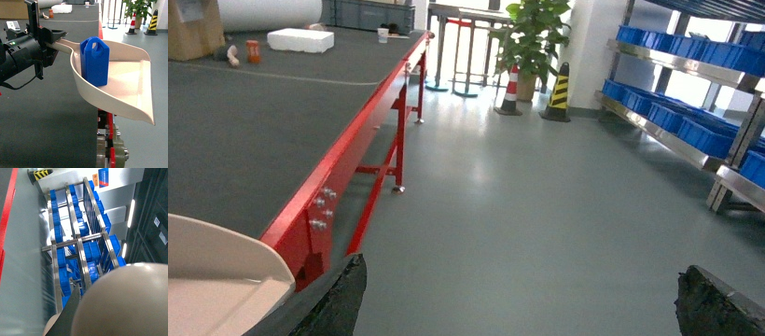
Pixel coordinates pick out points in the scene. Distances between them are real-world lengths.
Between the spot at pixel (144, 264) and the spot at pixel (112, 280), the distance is 0.022 meters.
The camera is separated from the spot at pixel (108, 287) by 0.076 meters.
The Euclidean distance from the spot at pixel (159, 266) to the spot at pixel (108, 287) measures 0.030 meters.
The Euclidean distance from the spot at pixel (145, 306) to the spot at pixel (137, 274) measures 0.017 meters.
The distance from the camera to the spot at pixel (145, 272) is 0.075 meters.
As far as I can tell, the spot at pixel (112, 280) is 0.078 meters from the camera.
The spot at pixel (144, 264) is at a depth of 0.083 meters.
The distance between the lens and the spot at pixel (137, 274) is 0.075 meters.
